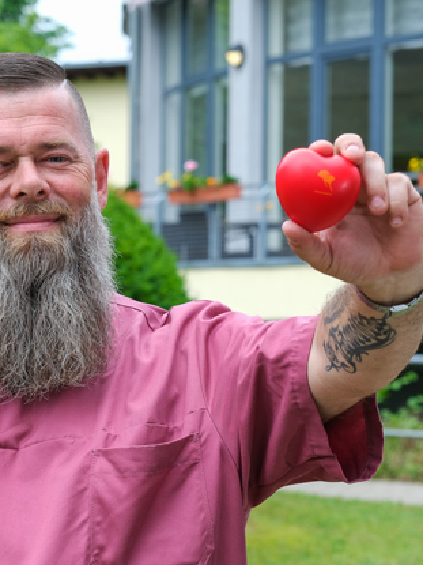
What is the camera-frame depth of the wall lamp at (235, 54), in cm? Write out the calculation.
Edge pixels: (238, 43), (238, 68)
True size across the line of sight ≈ 37.0 cm
Apparent size = 68 − 43 = 25 px
Focal length ≈ 890 px
Depth = focal length × true size / apparent size = 890 × 37.0 / 25 = 1317.2 cm
